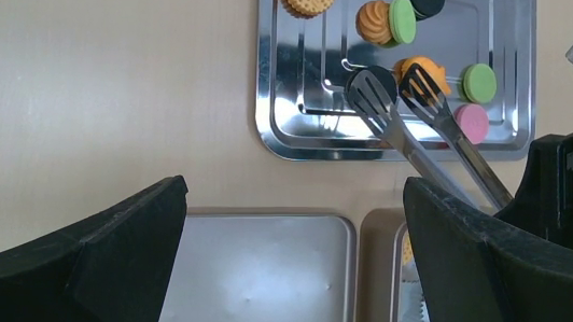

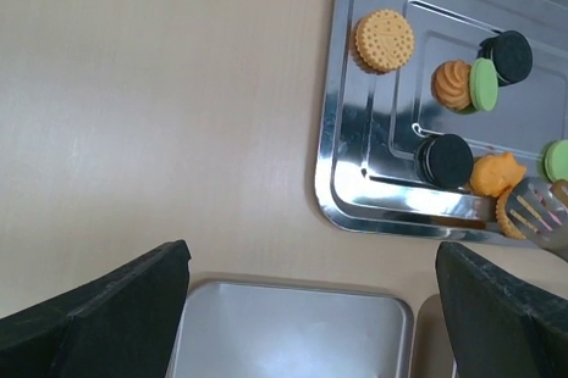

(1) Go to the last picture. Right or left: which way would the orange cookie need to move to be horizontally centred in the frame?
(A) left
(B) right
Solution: A
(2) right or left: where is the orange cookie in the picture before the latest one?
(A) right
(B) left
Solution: A
